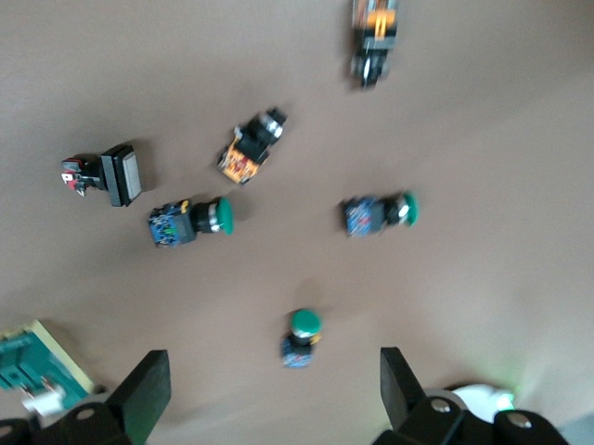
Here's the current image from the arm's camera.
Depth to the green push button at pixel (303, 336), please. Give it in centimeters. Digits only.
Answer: 44.6
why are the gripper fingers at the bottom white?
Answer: they aren't white, the gripper fingers are black.
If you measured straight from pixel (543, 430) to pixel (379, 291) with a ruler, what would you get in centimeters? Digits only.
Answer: 38.8
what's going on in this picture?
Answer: several small parts that look like push buttons or switches, some with green round caps, are scattered on a plain beige-grey surface, with black gripper fingers at the bottom and part of a teal object at the lower left.
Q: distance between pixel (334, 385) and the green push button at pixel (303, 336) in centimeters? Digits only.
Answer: 15.7
